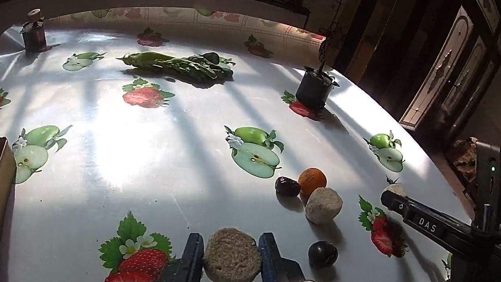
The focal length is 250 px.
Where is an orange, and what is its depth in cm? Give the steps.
Position in the image: (311, 179)
Edge pixels: (300, 187), (323, 173)
Apparent span = sqrt((323 - 300)^2 + (187 - 173)^2) = 27 px
Real span: about 2.8 cm
Distance from the camera = focal length * real span / apparent span = 250 * 2.8 / 27 = 25.9 cm
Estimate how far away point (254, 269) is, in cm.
10.5
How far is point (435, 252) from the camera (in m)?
0.247
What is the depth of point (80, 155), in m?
0.222
